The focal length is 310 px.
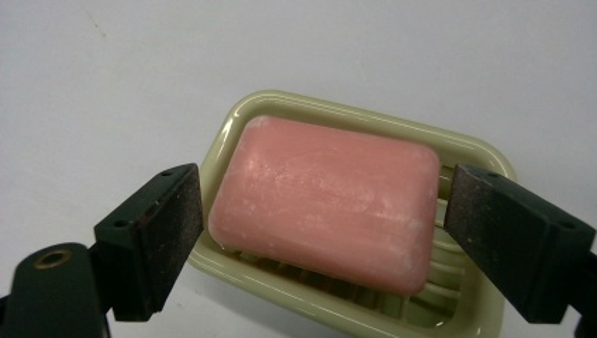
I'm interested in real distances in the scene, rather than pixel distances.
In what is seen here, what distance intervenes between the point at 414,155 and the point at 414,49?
101 mm

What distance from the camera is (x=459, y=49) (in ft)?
0.582

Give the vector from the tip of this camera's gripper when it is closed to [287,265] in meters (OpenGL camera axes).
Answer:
(-0.013, -0.030, -0.004)

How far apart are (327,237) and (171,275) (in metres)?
0.049

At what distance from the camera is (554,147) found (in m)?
0.149

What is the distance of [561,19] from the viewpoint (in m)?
0.177

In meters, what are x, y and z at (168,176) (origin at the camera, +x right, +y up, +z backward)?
(-0.036, -0.002, -0.085)

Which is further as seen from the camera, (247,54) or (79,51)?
(79,51)

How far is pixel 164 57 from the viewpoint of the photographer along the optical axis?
0.205 meters

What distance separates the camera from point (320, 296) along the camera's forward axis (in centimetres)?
10.7

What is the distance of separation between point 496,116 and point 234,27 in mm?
169

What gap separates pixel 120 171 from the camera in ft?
0.572

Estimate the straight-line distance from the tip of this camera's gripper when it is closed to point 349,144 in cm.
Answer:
1.9

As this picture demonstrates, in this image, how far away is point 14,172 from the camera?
0.602 ft

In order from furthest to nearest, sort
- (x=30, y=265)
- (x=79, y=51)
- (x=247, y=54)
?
1. (x=79, y=51)
2. (x=247, y=54)
3. (x=30, y=265)

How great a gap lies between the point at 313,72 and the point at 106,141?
132 mm

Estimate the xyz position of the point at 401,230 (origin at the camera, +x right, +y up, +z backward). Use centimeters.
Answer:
(3.4, -2.0, -10.1)

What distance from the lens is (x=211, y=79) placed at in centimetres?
19.2

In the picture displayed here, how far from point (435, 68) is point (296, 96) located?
90 millimetres

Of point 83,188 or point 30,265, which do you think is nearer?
point 30,265

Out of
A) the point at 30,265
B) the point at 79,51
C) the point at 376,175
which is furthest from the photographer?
the point at 79,51

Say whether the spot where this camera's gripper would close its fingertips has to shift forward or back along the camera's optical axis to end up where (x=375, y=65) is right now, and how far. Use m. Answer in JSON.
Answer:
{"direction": "forward", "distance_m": 0.068}

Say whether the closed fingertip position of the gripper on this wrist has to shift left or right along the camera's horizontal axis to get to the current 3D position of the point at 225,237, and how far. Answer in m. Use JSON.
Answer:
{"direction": "left", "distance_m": 0.035}

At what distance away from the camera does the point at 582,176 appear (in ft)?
0.465

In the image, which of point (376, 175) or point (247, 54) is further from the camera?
point (247, 54)

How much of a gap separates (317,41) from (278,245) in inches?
5.50

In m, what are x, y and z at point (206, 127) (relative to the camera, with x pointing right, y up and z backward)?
(-0.054, 0.024, -0.179)
